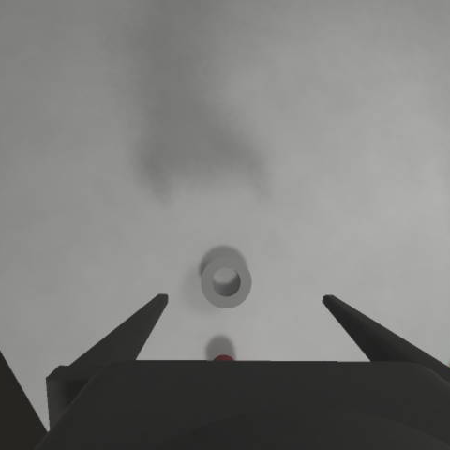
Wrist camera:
Robot self-check: advance 80 millimeters in gripper direction; still short of the roll of tape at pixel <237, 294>? (Y/N)
Y.
How far should you strafe to line up with the roll of tape?
2 millimeters to the left.
If the gripper moves 89 millimeters in the direction it points, is it still short of the spot at pixel <157, 43>, or not? (Y/N)
Y.
right shift needed to reach the spot at pixel <262, 359>? (Y/N)
Y.
Please say if the spot at pixel <157, 43> is on the left or right of the tool.
Left.
Where is the spot at pixel <357, 355> left-right relative to the gripper fingers, and how far?
142 millimeters to the right.
how far forward along the approach axis is the spot at pixel <357, 355> relative to the finger tips
Approx. 117 millimeters.
